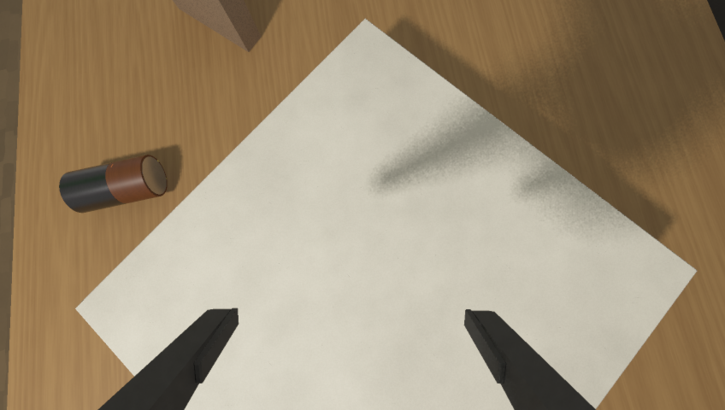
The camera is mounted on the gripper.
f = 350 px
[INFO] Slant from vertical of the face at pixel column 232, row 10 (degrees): 0
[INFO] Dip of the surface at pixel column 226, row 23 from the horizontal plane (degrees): 90
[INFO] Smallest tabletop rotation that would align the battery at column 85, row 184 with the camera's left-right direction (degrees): 12
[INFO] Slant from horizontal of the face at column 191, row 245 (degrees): 0
